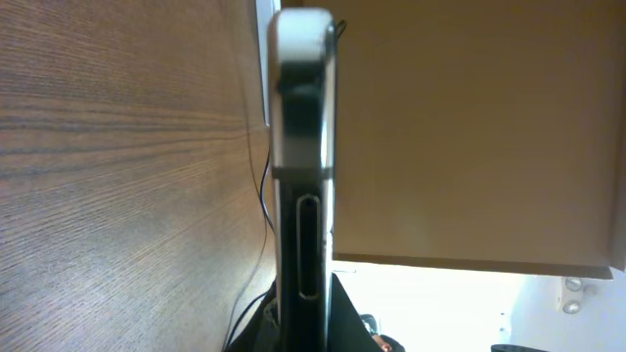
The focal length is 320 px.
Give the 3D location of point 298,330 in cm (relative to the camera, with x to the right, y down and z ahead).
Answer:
(-0.3, 3.1, 6.3)

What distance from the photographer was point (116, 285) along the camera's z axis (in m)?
0.202

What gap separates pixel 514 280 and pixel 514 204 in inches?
96.73

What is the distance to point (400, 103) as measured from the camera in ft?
2.660

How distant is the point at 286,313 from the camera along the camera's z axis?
65 millimetres

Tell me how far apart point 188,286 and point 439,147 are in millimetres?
721

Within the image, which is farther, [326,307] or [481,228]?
[481,228]

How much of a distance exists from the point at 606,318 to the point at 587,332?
8.21 inches

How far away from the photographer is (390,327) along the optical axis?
2996 millimetres

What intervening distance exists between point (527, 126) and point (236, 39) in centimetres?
75.6

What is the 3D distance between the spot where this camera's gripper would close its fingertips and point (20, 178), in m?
0.151

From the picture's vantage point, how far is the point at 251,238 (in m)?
0.429

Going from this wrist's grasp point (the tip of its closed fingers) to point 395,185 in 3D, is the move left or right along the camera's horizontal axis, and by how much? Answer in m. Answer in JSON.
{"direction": "right", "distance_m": 0.224}

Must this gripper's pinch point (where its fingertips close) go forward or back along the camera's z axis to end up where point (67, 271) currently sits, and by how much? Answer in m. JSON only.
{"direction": "forward", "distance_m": 0.074}

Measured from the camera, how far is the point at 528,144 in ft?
2.654

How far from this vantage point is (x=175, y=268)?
263 mm

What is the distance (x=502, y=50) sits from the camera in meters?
0.763

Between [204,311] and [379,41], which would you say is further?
[379,41]

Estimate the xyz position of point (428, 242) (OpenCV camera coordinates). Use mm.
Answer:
(327, 189, 900)

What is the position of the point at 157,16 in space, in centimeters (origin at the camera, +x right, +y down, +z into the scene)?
(-12.5, -12.9, 25.2)

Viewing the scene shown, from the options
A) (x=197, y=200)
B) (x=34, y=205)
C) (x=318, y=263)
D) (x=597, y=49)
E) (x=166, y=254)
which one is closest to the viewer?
(x=318, y=263)

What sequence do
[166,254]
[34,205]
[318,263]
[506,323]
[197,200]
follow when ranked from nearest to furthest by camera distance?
[318,263], [34,205], [166,254], [197,200], [506,323]

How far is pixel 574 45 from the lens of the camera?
0.753m

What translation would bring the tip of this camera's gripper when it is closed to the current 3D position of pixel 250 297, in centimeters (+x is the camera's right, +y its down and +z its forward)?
(-8.2, 12.6, 32.3)

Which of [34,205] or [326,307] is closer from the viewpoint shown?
[326,307]

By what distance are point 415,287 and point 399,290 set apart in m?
0.143
